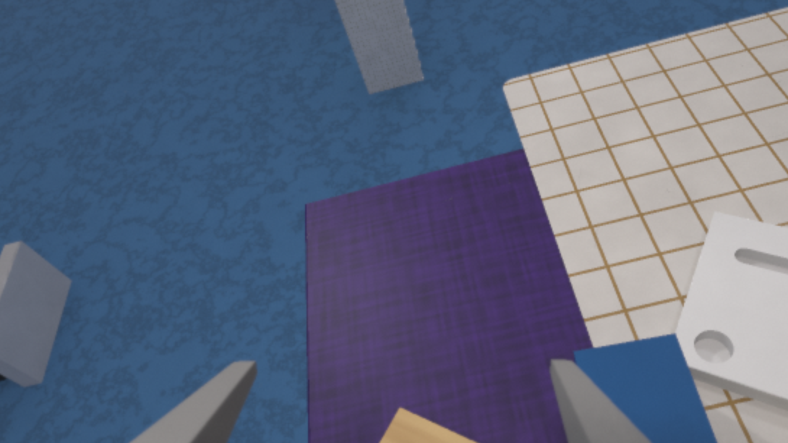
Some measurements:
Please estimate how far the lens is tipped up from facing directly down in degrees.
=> 43
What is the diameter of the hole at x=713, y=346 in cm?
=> 2.0
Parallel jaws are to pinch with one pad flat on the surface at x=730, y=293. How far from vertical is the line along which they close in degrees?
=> 0
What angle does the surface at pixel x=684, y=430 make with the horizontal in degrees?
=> 0
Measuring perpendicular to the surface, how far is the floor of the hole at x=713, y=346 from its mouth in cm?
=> 1.0
